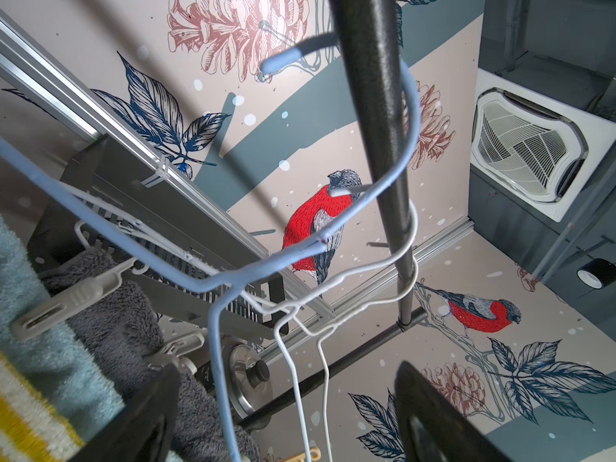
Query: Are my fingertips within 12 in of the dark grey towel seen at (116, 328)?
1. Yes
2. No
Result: 1
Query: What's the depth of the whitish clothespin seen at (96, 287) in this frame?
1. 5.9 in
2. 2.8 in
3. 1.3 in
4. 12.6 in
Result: 1
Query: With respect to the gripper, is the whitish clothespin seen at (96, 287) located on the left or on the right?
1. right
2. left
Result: 2
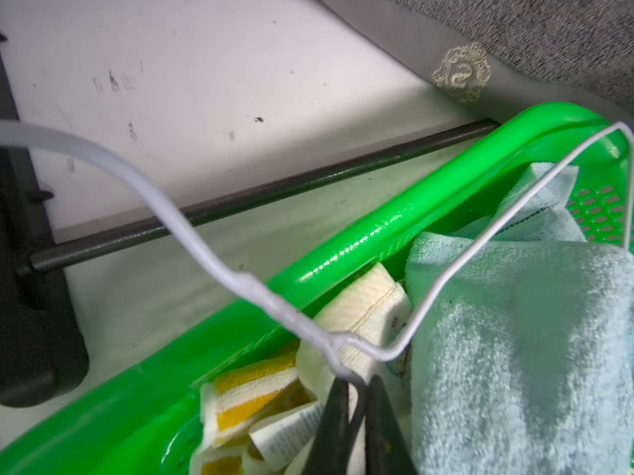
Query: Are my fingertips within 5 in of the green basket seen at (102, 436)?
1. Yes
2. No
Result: 1
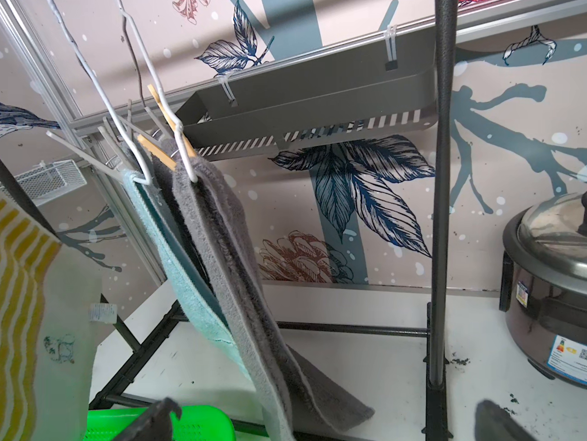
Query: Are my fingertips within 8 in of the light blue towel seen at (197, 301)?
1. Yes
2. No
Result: 2
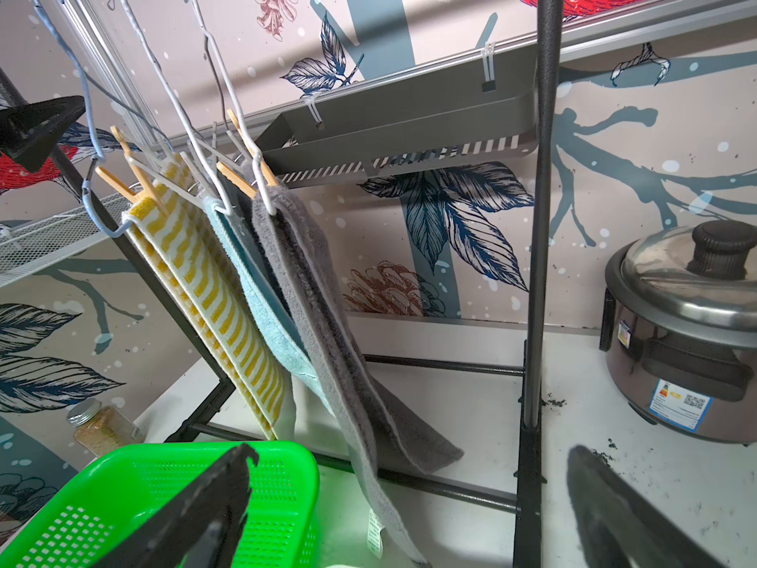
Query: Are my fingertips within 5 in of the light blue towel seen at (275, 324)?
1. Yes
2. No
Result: 2
